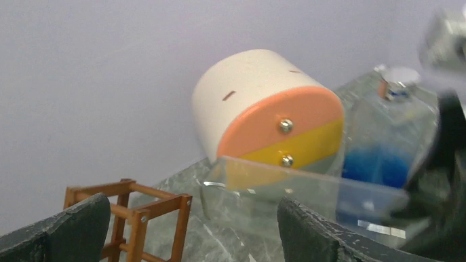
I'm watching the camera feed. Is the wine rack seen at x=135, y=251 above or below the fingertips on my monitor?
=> below
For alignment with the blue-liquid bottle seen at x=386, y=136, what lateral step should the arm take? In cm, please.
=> right: 20.6 centimeters
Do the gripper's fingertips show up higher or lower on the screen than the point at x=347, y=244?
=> higher
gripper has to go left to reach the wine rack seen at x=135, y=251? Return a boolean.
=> true
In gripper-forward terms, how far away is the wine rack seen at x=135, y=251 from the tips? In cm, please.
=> 6.0 centimeters
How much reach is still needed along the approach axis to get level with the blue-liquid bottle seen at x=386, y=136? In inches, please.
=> 5.9 inches
